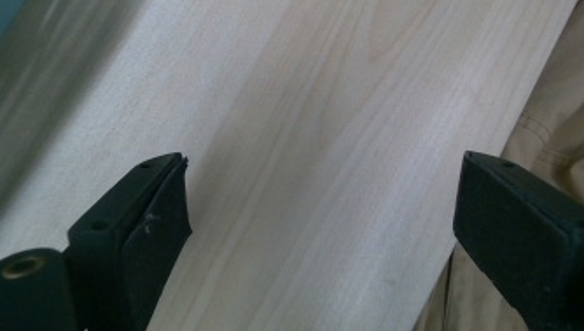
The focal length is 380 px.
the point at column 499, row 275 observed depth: 8.2 cm.
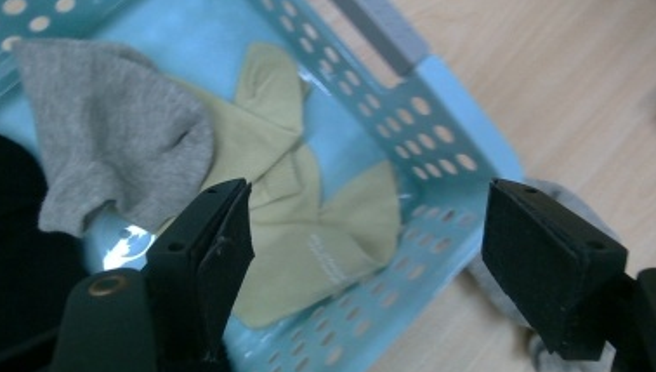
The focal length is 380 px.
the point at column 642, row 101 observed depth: 25.0 cm.
